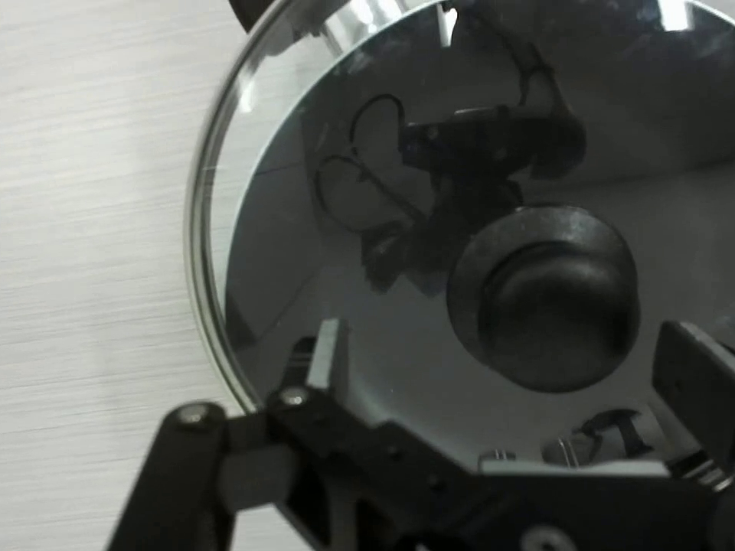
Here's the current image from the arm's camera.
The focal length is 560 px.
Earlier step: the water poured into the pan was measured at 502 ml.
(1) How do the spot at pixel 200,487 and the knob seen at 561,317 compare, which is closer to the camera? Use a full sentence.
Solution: Of the spot at pixel 200,487 and the knob seen at 561,317, nearest the camera position is the spot at pixel 200,487.
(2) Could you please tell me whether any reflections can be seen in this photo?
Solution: Yes, reflections can be seen on the shiny dark surface.
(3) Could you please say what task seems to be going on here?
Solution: The gripper seems to be reaching for the lid's knob, perhaps to lift it.
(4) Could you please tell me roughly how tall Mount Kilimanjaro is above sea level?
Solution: Mount Kilimanjaro is about 5,895 metres above sea level.
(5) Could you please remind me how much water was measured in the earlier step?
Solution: The water measured in the earlier step was 502 ml.
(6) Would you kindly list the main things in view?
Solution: A glass lid with a black knob, a dark gripper, and a pale streaked surface.
